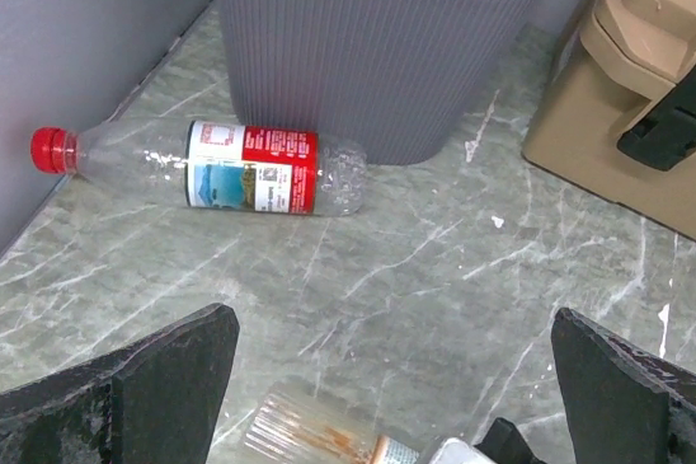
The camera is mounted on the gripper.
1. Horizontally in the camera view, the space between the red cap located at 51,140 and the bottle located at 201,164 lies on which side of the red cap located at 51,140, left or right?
Right.
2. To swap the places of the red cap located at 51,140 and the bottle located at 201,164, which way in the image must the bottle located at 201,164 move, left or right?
Left.
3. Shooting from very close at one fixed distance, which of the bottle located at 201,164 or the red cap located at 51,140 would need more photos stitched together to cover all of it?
The bottle.
